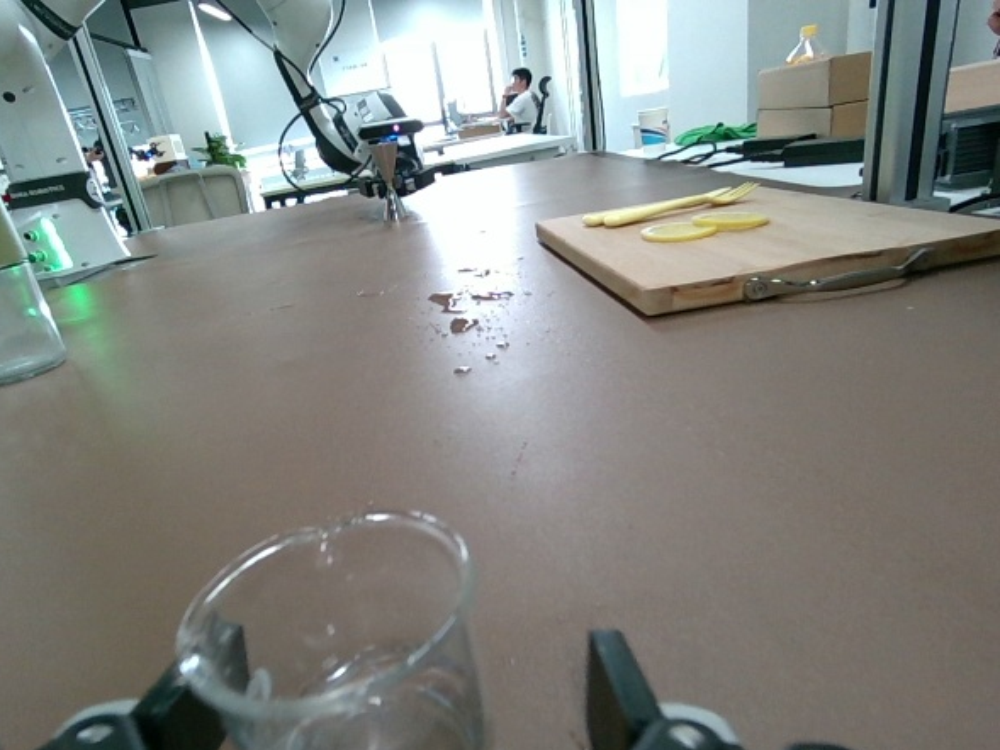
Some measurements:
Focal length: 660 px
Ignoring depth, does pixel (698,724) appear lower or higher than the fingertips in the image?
lower
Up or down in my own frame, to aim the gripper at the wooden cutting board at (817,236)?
up
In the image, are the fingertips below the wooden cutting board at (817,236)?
yes
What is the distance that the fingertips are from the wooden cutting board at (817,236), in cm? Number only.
42.0
